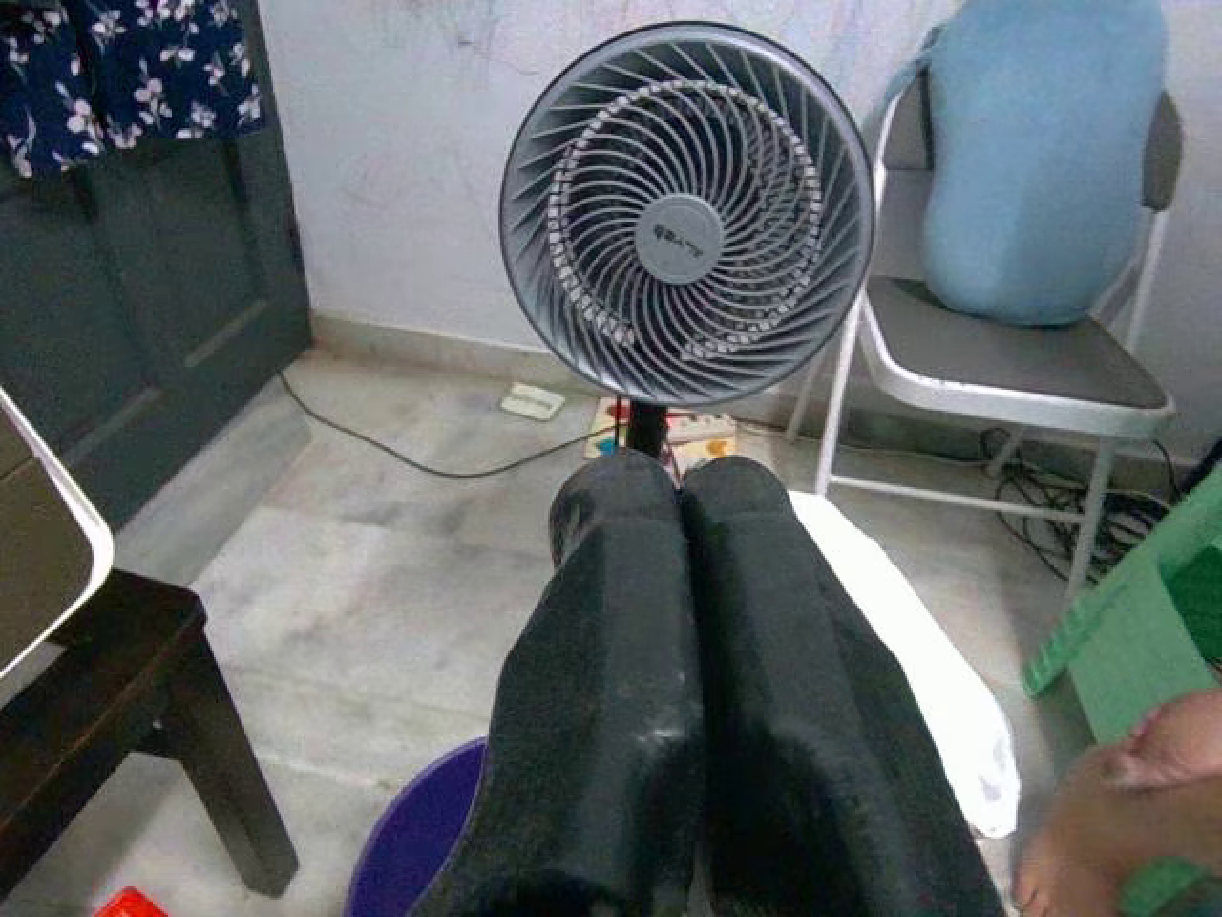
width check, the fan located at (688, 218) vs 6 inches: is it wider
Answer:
Yes.
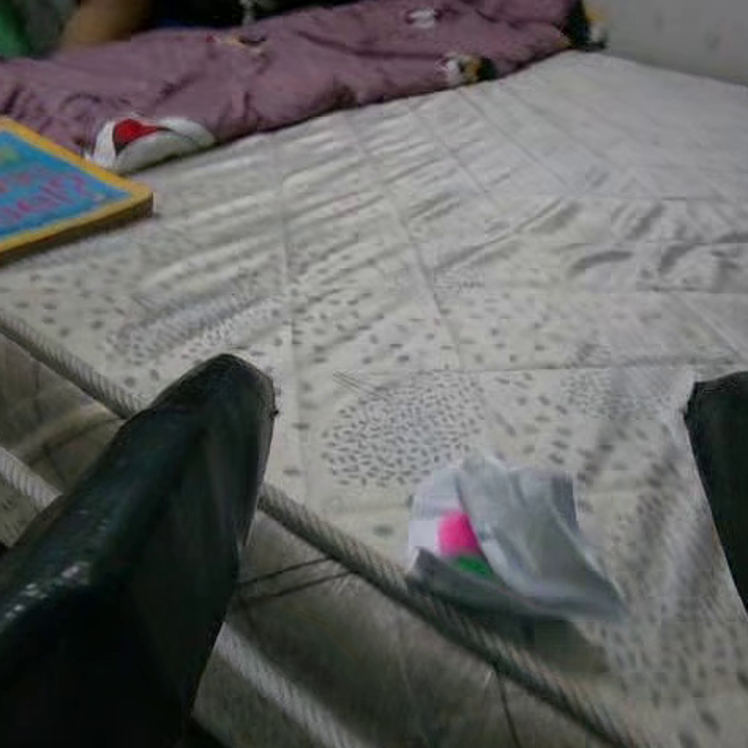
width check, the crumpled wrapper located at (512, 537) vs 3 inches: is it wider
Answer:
No.
